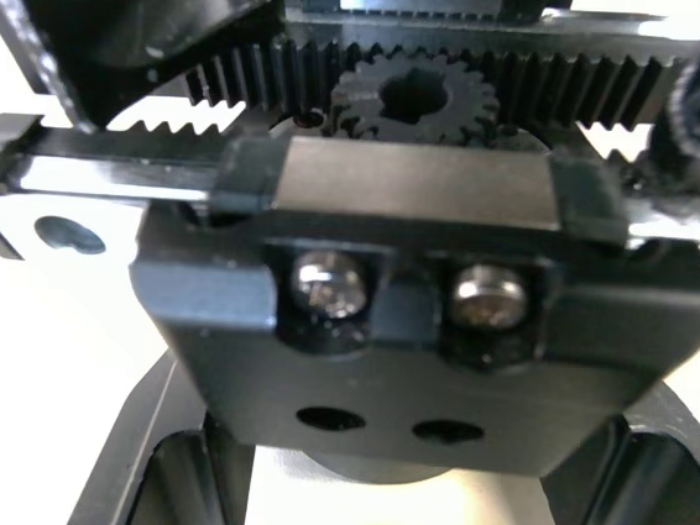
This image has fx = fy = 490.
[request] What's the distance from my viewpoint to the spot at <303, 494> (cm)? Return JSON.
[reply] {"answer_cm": 9.0}
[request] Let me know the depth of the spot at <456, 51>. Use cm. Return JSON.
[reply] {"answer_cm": 6.6}
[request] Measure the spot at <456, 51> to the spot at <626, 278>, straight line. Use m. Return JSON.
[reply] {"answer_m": 0.037}
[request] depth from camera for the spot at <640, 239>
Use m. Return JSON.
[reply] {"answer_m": 0.062}
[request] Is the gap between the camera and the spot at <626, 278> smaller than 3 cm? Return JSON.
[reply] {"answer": false}
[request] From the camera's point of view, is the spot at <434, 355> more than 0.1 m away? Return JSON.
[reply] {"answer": false}
